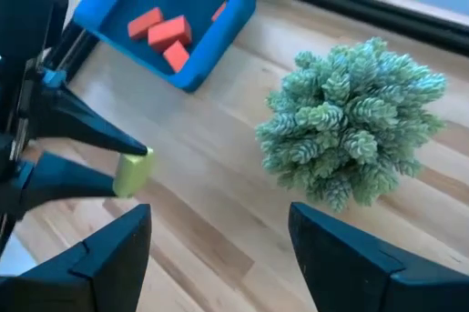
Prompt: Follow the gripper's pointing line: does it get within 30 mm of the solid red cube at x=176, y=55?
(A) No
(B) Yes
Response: A

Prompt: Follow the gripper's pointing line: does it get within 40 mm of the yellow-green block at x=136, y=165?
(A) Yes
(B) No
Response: B

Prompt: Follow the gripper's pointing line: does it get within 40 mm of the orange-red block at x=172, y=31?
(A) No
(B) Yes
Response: A

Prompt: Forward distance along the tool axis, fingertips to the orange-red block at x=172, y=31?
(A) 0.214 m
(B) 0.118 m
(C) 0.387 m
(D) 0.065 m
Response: C

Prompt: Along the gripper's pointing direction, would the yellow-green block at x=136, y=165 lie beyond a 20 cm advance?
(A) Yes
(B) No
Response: B

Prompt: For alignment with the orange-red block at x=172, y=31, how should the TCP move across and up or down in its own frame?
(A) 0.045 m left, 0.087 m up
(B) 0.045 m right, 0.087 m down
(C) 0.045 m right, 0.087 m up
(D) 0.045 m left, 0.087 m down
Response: A

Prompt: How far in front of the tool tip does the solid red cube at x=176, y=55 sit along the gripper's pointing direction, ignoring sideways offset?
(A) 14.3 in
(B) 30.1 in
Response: A

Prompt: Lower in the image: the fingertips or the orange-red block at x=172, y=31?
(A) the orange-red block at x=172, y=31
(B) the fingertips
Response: B

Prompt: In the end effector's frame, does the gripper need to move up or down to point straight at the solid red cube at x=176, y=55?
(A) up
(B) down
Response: A

